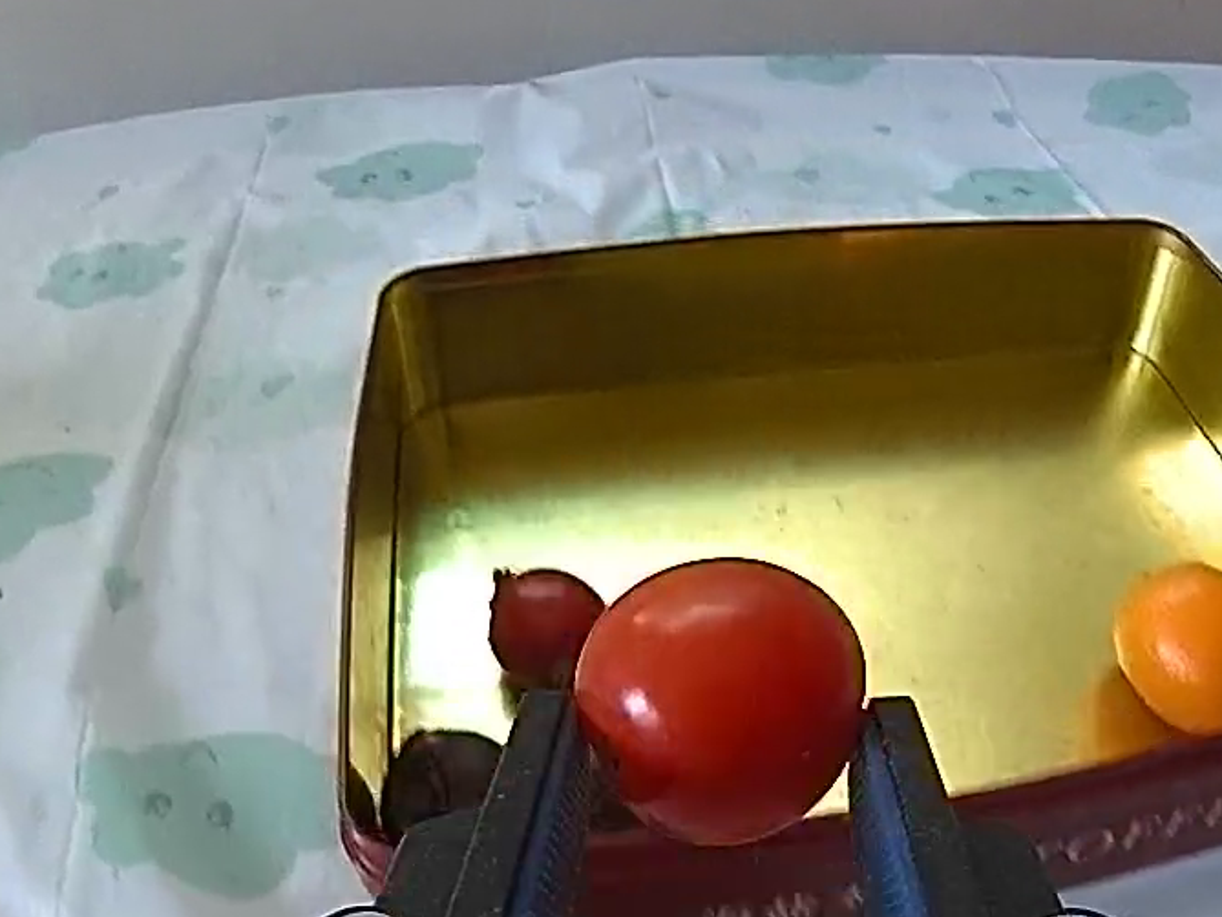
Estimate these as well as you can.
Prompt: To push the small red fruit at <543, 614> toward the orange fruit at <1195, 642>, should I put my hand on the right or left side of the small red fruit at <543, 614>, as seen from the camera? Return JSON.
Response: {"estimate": "left"}

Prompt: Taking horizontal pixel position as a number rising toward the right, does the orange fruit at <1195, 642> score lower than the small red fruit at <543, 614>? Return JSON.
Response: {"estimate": "no"}

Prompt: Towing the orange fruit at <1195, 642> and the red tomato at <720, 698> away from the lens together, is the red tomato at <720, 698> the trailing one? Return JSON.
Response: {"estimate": "yes"}

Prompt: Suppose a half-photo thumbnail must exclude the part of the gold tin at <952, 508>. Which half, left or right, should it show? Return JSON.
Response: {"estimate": "left"}

